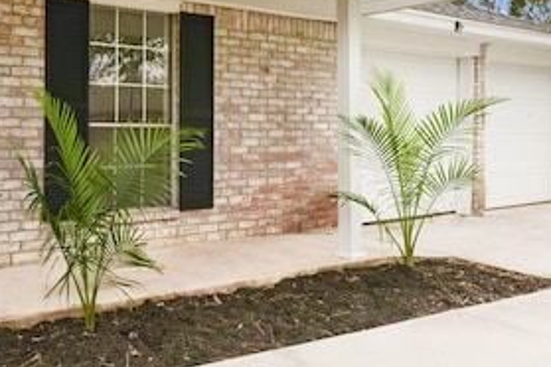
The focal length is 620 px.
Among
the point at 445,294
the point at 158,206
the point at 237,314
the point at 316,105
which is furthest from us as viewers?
the point at 316,105

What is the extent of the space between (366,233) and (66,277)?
442 cm

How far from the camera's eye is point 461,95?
349 inches

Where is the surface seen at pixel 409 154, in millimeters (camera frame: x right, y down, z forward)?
(1099, -263, 5465)

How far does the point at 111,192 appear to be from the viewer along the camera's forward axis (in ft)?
11.9

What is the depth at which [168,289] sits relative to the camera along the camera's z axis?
4509 millimetres

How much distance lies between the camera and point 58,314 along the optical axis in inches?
152

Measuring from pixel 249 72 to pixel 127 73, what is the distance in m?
1.35

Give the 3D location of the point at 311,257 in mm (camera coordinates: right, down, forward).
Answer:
(287, 648, 5830)

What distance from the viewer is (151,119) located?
19.6 feet

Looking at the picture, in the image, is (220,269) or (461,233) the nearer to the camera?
(220,269)

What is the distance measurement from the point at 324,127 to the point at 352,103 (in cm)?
139

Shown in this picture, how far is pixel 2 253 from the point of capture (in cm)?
492

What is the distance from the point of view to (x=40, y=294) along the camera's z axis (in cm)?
419

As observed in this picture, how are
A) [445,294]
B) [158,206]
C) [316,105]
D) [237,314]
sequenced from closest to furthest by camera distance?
[237,314], [445,294], [158,206], [316,105]

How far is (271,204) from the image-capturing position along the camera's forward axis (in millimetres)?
6842

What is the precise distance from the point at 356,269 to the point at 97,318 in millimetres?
2459

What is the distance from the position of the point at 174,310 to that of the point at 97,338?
0.67m

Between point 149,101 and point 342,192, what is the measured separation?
203cm

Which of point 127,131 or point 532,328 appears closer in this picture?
point 532,328

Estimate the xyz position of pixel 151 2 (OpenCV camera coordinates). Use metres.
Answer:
(-1.18, -1.71, 5.60)

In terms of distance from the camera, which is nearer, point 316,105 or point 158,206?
point 158,206

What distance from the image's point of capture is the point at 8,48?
474cm
